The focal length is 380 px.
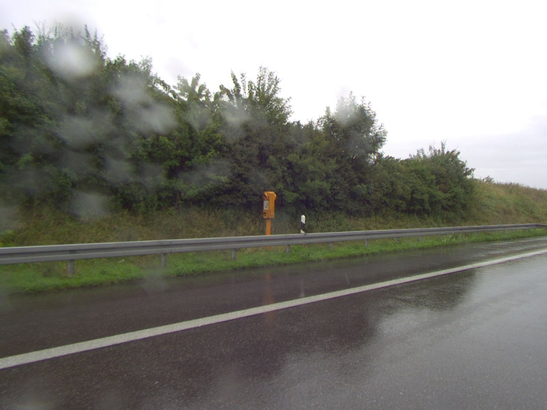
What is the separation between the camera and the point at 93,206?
1207cm

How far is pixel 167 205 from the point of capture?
14.0 meters

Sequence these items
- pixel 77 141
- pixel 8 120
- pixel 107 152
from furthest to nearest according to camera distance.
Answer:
pixel 107 152 → pixel 77 141 → pixel 8 120

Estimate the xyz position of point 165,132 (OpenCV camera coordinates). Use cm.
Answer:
(-400, -261, 1408)

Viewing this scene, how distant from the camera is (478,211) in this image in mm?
27282

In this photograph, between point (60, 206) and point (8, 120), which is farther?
point (60, 206)

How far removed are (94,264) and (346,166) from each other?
13039mm

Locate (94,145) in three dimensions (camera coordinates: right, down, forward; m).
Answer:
(-5.61, -1.79, 11.94)

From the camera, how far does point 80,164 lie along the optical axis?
11.8 meters

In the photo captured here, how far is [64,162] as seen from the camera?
38.4 feet

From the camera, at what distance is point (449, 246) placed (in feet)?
56.1

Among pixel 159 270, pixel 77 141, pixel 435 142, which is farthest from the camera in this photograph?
pixel 435 142

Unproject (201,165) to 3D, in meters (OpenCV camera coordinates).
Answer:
(-2.78, -1.46, 14.56)

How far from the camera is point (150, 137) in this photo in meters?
12.9

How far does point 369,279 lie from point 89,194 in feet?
46.8

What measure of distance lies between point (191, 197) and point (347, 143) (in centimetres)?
1008

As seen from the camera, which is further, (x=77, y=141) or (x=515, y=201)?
(x=515, y=201)

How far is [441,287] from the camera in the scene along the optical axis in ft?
83.8

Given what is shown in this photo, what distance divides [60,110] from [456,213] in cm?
2307

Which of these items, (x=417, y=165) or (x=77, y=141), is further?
(x=417, y=165)

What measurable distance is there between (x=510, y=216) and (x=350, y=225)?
886 inches

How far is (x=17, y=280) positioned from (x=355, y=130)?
1618 centimetres

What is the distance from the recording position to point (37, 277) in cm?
733
